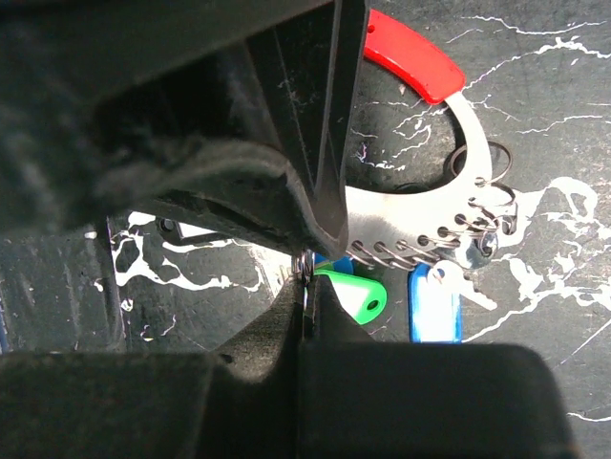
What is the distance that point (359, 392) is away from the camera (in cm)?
3.1

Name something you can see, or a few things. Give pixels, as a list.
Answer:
- keyring [406, 55]

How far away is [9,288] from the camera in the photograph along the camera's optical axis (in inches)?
8.77

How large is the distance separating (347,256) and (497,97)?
87mm

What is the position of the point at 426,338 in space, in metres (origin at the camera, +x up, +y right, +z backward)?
(-0.048, 0.053, -0.179)

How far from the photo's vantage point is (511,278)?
17.1 cm

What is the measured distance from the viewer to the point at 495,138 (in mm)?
161

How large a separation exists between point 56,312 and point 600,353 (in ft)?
0.859

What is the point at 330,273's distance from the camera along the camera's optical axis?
176mm

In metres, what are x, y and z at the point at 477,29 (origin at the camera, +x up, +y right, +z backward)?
(0.077, 0.066, -0.155)

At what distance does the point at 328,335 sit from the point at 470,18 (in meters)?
0.136

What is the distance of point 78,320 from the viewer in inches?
8.62

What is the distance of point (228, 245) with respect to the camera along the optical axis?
0.191m

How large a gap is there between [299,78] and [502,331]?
144 millimetres

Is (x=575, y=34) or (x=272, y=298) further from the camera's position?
(x=272, y=298)

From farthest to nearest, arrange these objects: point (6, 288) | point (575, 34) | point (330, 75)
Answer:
1. point (6, 288)
2. point (575, 34)
3. point (330, 75)

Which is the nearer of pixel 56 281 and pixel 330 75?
pixel 330 75

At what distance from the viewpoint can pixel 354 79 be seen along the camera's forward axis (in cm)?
11.2
